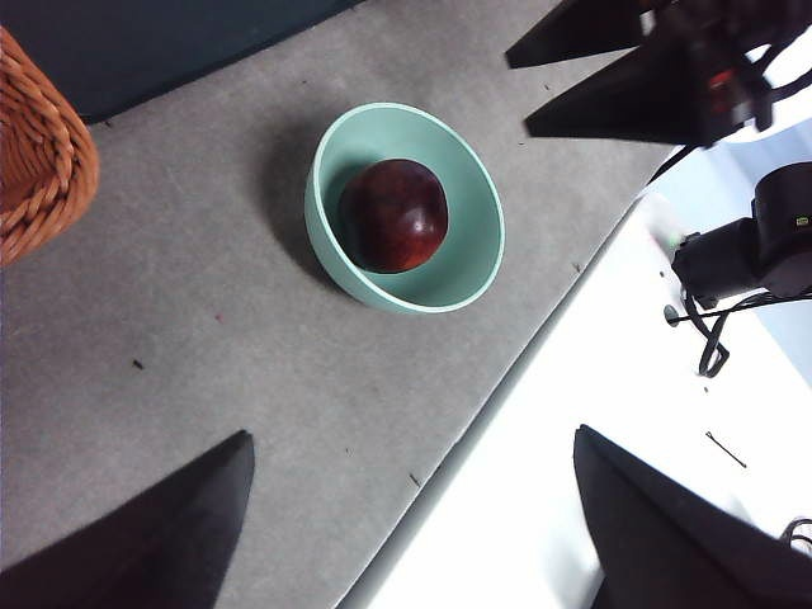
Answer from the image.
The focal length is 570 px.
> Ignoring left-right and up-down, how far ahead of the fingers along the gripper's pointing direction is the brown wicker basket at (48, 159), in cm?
Estimated 11.6 cm.
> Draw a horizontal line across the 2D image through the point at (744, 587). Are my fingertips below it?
No.
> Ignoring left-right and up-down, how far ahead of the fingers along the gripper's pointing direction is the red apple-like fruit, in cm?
Estimated 19.4 cm.
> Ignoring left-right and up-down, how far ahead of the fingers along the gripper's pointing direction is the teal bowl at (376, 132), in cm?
Estimated 25.1 cm.
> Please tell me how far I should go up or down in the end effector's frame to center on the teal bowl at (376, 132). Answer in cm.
Shift 4.7 cm up.
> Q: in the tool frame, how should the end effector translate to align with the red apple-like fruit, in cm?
I'd say 1.2 cm left and 1.2 cm up.
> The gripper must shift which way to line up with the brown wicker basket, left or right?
Left for the brown wicker basket.
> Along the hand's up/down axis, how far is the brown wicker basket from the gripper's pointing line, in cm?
Moving 4.7 cm up aligns it.
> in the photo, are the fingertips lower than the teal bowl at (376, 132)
Yes.
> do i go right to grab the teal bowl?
No.
